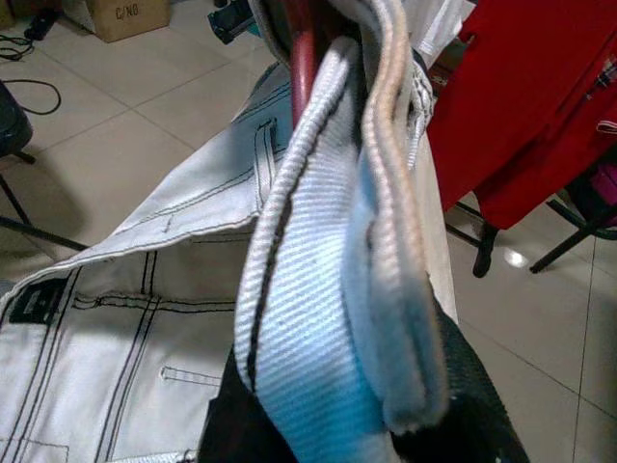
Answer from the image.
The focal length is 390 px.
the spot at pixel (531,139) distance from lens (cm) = 93.8
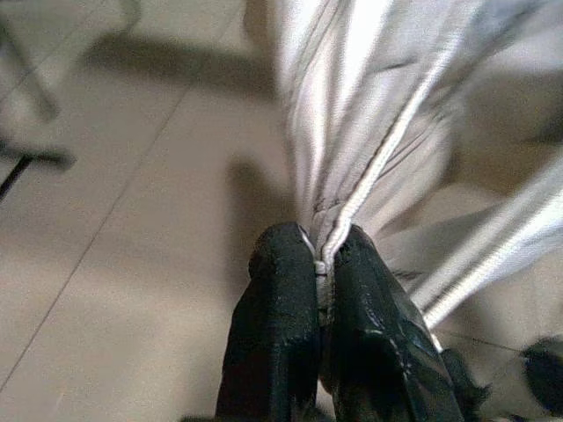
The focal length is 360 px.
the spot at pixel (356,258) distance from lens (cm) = 7.0
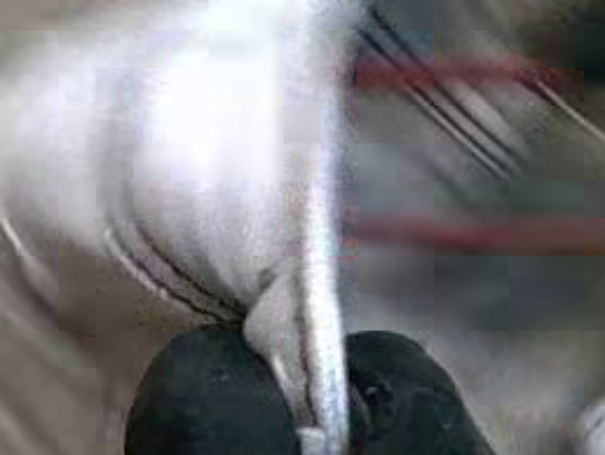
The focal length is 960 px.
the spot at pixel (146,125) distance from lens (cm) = 10.7
